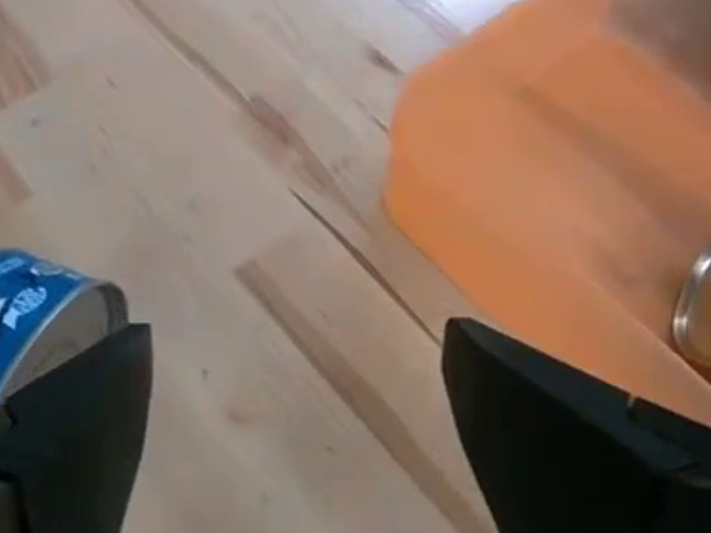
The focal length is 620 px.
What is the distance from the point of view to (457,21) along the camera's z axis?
0.327 meters

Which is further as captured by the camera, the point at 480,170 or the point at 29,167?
the point at 480,170

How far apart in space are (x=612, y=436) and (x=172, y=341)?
0.185m

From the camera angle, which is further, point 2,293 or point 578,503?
point 2,293

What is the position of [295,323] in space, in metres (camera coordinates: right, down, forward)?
(-0.024, 0.022, 0.244)

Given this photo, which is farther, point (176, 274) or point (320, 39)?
point (320, 39)

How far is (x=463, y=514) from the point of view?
227mm

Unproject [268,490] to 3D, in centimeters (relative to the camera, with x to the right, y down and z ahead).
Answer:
(-3.1, 7.8, 21.7)

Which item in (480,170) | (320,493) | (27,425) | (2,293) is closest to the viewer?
(27,425)

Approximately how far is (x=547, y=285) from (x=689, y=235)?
0.119 metres

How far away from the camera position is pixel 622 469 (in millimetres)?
73

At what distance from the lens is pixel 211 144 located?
0.270 metres

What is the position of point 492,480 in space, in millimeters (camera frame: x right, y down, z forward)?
(20, 33, 100)

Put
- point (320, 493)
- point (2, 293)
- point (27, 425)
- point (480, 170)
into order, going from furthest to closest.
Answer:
point (480, 170) > point (320, 493) > point (2, 293) > point (27, 425)

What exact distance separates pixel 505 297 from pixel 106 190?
165mm

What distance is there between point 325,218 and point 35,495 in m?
0.213

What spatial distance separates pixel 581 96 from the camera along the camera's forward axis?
0.318 meters

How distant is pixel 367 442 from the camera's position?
0.757 ft

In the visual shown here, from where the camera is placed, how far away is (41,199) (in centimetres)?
24.4

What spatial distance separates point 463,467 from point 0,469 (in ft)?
0.653

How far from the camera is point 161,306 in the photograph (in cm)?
23.6

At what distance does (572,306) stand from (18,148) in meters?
0.228

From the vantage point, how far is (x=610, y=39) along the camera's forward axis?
1.099 ft
